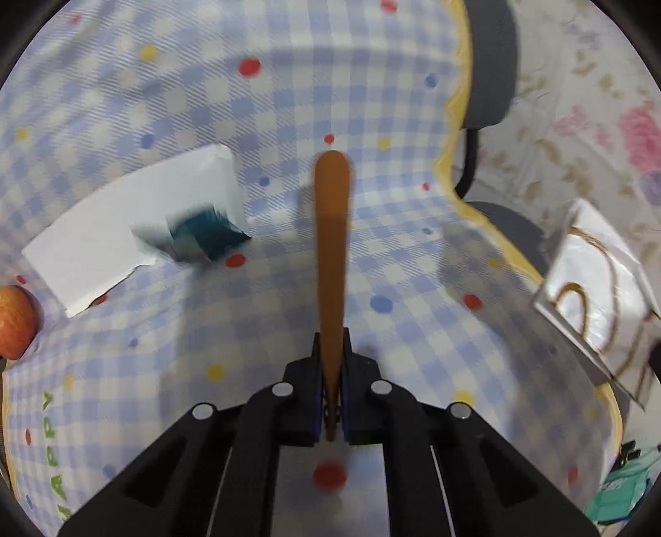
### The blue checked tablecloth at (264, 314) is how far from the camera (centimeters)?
About 14.5 cm

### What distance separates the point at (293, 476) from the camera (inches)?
About 3.5 in

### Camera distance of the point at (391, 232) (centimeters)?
About 21.3 cm

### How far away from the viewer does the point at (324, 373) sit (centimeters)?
About 8.8 cm

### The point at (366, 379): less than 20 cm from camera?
Yes

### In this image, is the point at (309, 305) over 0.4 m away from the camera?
No

